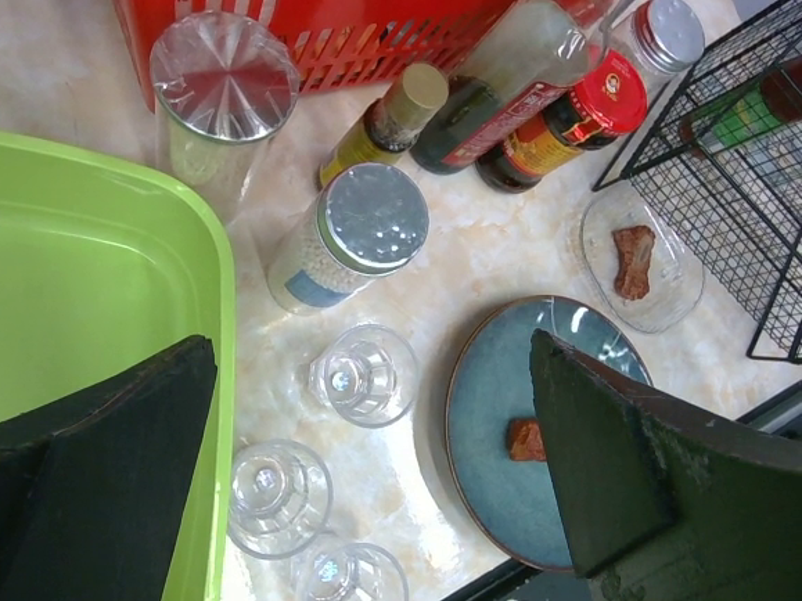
The metal lid located at column 225, row 76 is approximately 6.7 cm in width.
In camera coordinates, the red-lidded jar has a depth of 36.5 cm.
Looking at the gold-collared bottle and the metal lid located at column 225, row 76, what sits nearer the lens is the metal lid.
